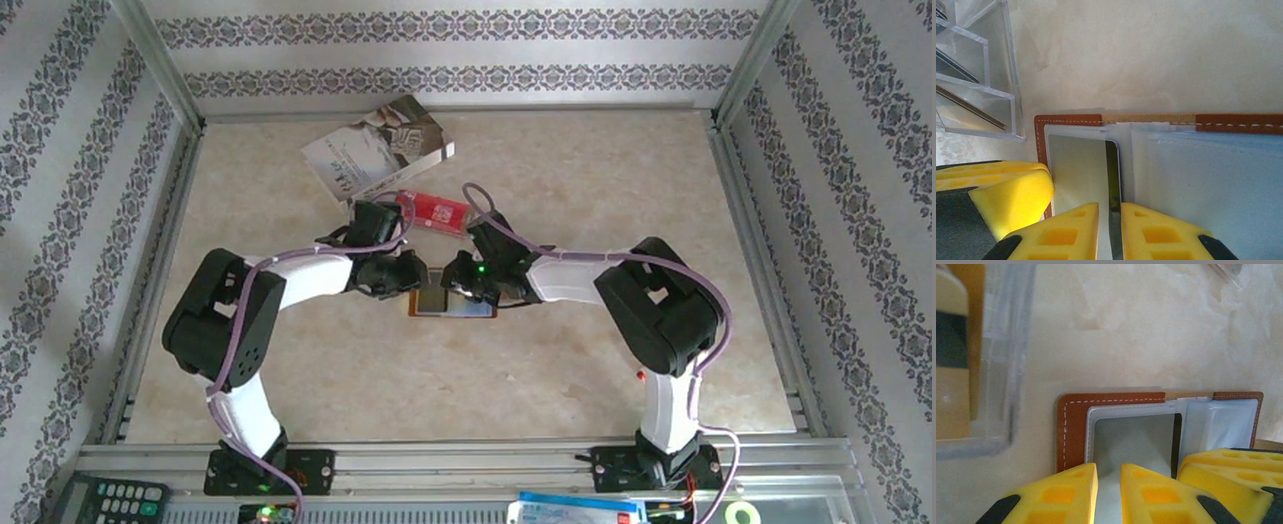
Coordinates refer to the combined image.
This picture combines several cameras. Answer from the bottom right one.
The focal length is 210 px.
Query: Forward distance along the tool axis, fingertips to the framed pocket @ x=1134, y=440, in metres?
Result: 0.015 metres
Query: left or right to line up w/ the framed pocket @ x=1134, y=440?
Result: Right
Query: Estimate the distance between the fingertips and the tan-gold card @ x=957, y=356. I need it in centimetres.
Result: 7.1 centimetres
